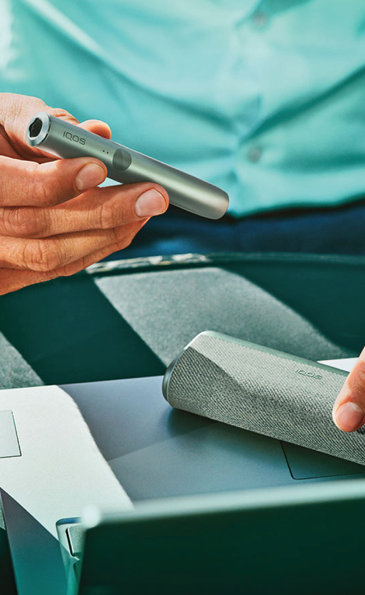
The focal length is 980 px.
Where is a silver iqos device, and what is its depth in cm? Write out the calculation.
Location: (126, 164)
Endpoints: (29, 122), (226, 206)
Size in the image = √((226 - 29)² + (206 - 122)²) = 214 px
Real size ≈ 9.6 cm
Depth = focal length · real size / size in the image = 980 · 9.6 / 214 = 44.0 cm
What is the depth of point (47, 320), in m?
0.55
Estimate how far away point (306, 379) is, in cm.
42.6
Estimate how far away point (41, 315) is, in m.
0.56
